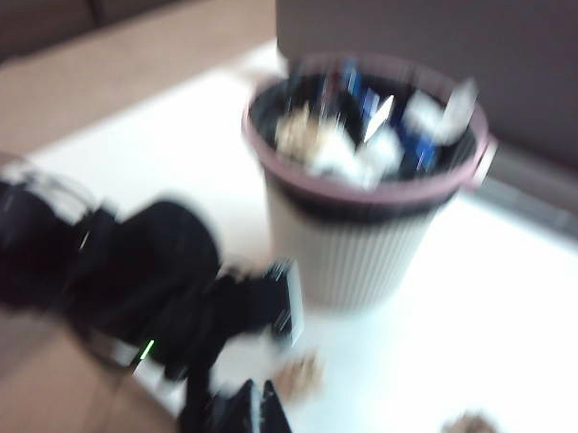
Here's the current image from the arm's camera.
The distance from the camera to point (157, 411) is 1.207m.
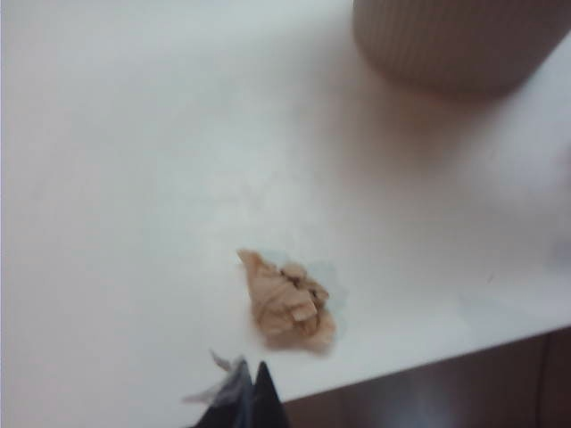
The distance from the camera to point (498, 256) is 0.303m.
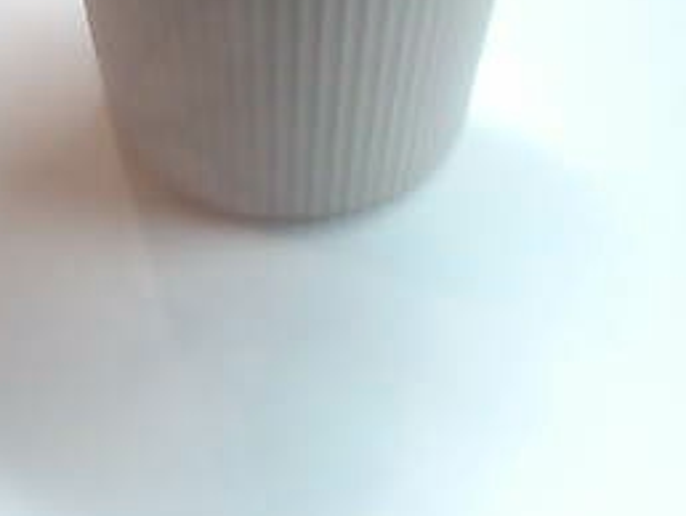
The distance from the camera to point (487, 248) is 0.589m.
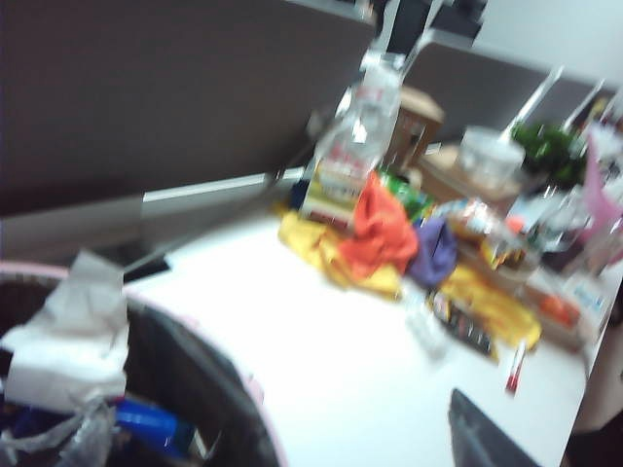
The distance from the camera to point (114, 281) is 0.225m.
